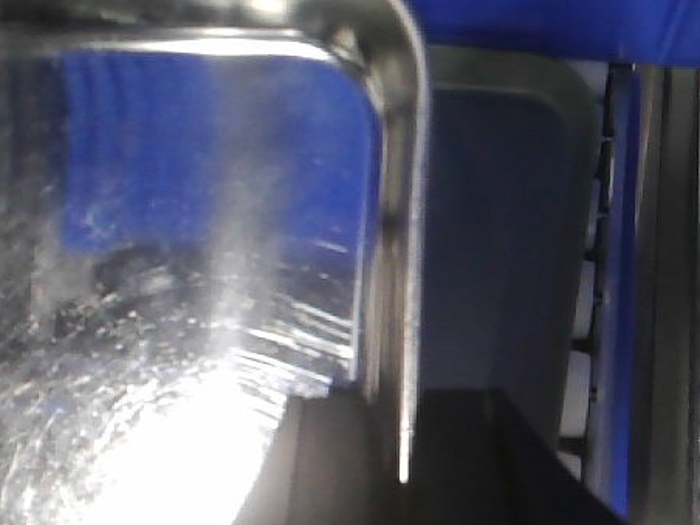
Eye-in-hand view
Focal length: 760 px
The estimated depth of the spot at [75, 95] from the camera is 20 cm.
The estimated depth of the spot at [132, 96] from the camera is 20 cm.
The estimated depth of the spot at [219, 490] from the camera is 19 cm.
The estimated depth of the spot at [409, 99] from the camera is 18 cm.
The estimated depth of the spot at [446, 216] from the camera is 29 cm.
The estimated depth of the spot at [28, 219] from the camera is 20 cm.
